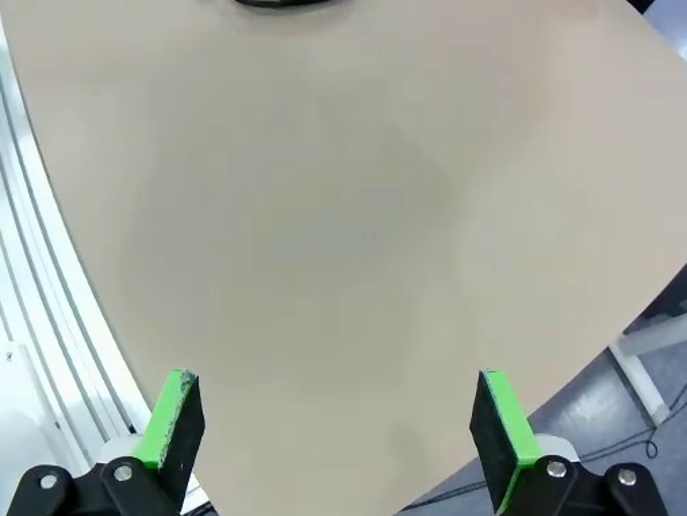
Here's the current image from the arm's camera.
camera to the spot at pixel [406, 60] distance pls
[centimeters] 38.3 cm.
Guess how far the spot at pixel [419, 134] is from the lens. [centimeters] 36.0 cm.
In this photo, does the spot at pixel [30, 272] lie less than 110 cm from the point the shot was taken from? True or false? True.
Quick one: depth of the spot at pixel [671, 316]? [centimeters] 115.6 cm.
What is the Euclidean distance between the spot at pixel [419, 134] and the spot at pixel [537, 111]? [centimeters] 10.8 cm.
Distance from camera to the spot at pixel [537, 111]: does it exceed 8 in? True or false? True.
